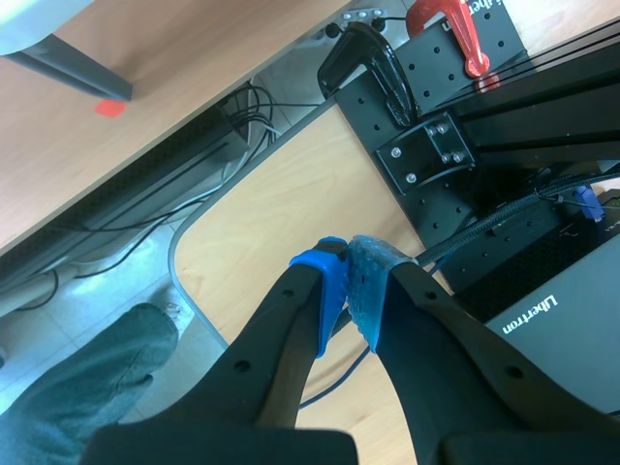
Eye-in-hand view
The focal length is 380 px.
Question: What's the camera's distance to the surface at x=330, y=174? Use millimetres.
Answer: Approx. 396 millimetres

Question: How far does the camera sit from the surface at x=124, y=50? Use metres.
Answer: Approx. 0.366 metres

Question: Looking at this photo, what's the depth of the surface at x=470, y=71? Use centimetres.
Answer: Approx. 37.9 centimetres

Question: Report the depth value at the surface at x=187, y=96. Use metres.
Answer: Approx. 0.381 metres

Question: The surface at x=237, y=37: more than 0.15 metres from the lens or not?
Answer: Yes

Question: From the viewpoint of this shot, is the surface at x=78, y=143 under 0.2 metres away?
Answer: No

